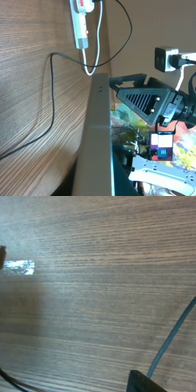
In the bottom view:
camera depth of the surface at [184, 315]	23.4 cm
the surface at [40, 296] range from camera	27.6 cm
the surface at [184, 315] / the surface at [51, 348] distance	14.3 cm
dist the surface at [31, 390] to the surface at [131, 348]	13.0 cm
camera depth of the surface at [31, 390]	27.6 cm
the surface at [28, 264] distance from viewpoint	28.1 cm
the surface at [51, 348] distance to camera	27.0 cm
